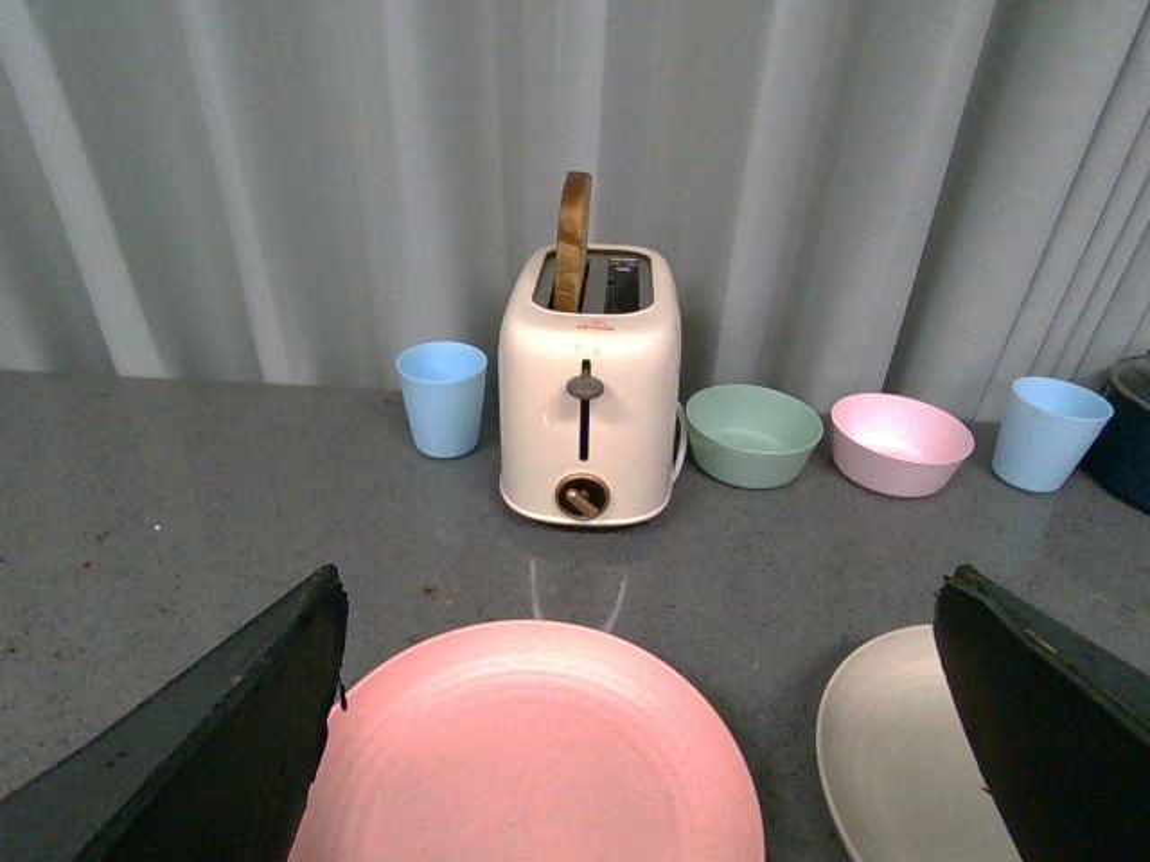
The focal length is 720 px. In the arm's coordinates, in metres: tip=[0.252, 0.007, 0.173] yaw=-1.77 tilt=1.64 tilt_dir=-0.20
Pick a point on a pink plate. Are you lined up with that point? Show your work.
Pink plate: pixel (530, 744)
Spot straight below the gripper: below the picture
Gap right in the picture ≈ -0.026 m
Gap up in the picture ≈ 0.200 m
Picture right, in the arm's axes = (cos(yaw), sin(yaw)) = (cos(-1.77), sin(-1.77)) = (-0.198, -0.980)
Picture up, in the arm's axes = (-sin(yaw), cos(yaw)) = (0.980, -0.198)
Move = gap right × picture right + gap up × picture up = -0.026 × (-0.198, -0.980) + 0.200 × (0.980, -0.198) = (0.201, -0.014) m
New position = tip + move = (0.252, 0.007) + (0.201, -0.014) = (0.453, -0.007) m
Length of the move = √(0.201² + (-0.014)²) = 0.201 m
Lined up (within 0.02 m)? 0.201 ≥ 0.02, so no
